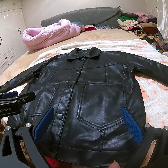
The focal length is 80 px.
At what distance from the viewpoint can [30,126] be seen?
6.5 centimetres

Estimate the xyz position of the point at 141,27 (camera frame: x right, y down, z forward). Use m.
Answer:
(1.111, -1.129, 1.042)

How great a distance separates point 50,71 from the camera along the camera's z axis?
38.3 cm

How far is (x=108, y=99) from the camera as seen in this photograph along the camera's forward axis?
212 mm

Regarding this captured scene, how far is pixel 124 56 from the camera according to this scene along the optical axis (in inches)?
13.55

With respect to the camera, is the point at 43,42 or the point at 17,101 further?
the point at 43,42

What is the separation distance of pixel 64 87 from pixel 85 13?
209.7 centimetres

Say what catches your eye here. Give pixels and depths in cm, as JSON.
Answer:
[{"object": "headboard", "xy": [83, 14], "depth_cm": 149.8}]

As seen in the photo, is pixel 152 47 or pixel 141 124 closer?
pixel 141 124

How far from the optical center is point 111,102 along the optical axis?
0.20 meters

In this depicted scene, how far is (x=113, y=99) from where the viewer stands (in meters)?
0.21

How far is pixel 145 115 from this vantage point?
14.9cm

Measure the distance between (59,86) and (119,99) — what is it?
19.7 cm

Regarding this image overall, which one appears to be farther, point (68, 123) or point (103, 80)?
point (103, 80)

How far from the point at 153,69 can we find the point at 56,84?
377mm

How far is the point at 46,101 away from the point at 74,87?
10.1 cm

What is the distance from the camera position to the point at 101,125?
0.17 metres

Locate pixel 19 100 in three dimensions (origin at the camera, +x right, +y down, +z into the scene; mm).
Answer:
(-103, 25, 101)
